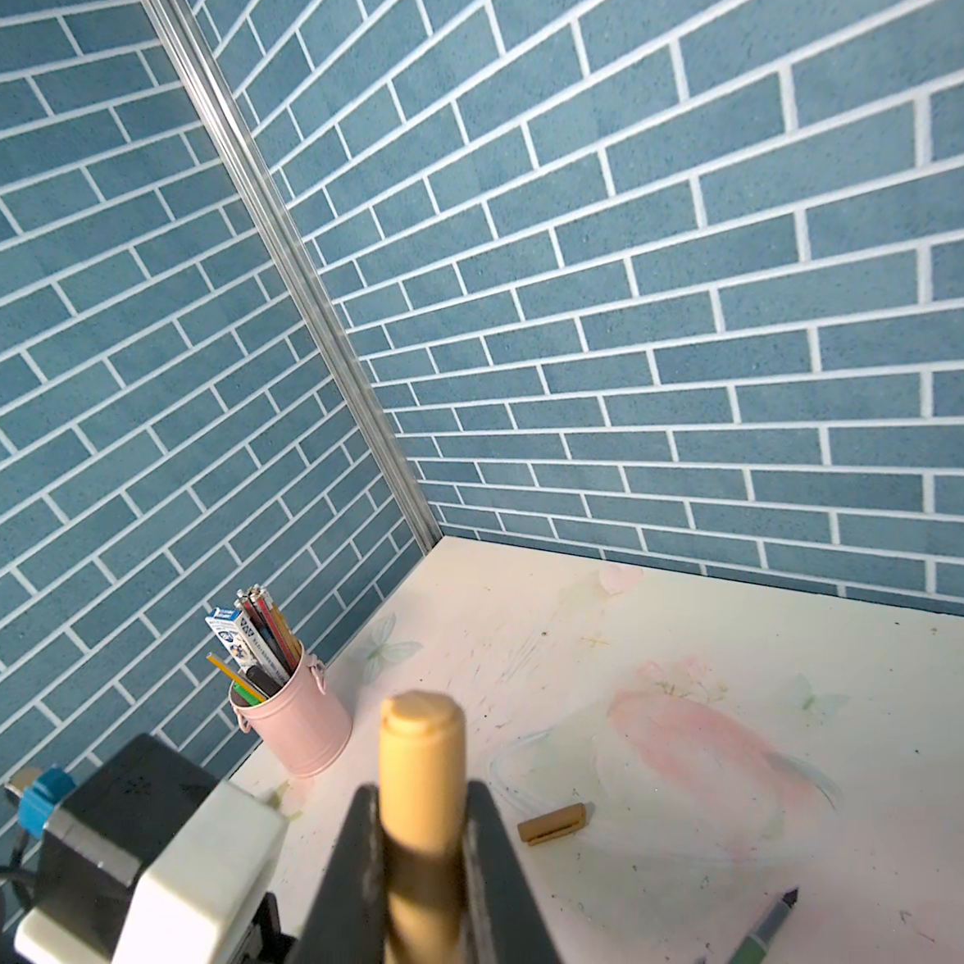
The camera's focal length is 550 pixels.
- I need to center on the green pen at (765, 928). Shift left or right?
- Right!
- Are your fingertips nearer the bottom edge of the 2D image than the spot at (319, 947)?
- No.
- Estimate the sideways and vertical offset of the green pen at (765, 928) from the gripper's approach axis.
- Right: 22.7 centimetres and down: 30.4 centimetres.
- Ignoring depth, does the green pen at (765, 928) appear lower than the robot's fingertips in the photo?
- Yes.
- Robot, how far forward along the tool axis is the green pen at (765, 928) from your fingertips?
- Approximately 13.9 centimetres.
